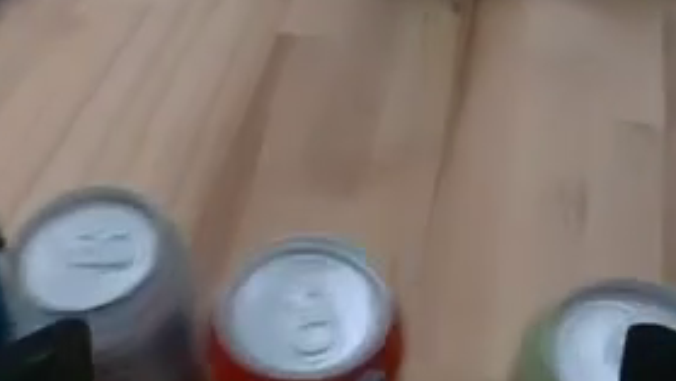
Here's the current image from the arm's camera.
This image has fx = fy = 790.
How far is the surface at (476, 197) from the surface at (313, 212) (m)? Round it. 0.10
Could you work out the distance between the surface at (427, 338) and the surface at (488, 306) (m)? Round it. 0.04
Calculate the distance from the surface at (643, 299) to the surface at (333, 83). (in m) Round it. 0.35
